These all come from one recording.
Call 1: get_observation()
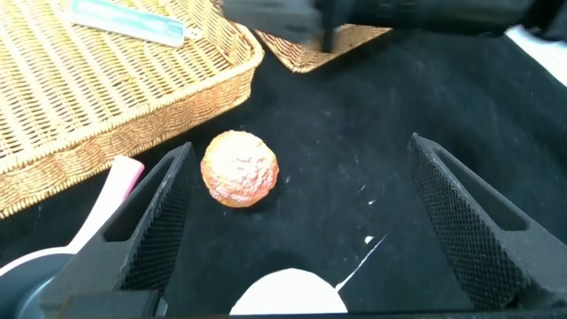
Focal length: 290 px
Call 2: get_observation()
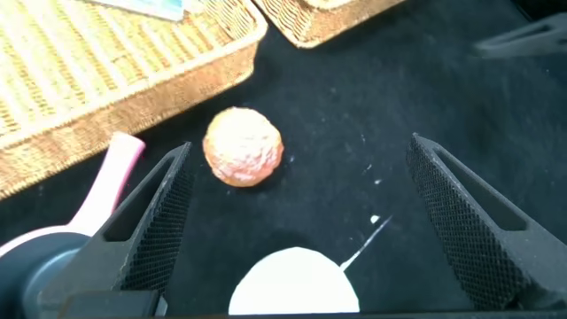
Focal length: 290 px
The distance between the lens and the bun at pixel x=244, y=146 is 247 millimeters.
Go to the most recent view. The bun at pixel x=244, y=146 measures 74 millimeters across.
